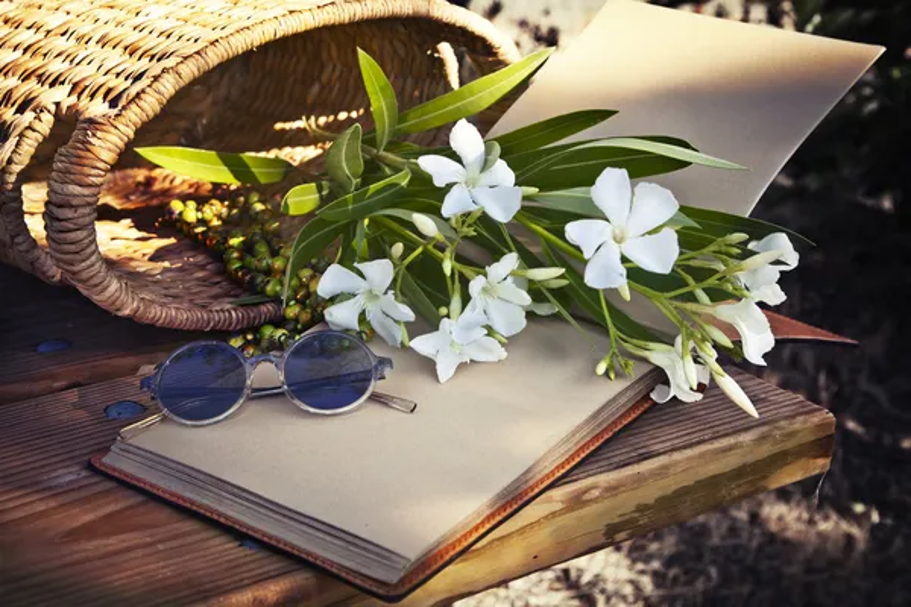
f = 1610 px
Prompt: What would you say the width of the blue tinted lens at x=202, y=383 is? Tell me briefly.
Response: Side to side, the width of the blue tinted lens at x=202, y=383 is about 2.0 in.

Prompt: depth from camera for the green leaf at x=608, y=155
Tell me briefly.
Response: The green leaf at x=608, y=155 lies at roughly 36.4 in from the camera.

Prompt: From end to end, how long is the round sunglasses at x=299, y=374? Tell me briefly.
Response: The longest visible dimension of the round sunglasses at x=299, y=374 is 5.4 in.

Prompt: Compute the depth of the open book at x=394, y=457 in camera coordinates. Tell me briefly.
Response: The distance from the camera to the open book at x=394, y=457 is 32.4 in.

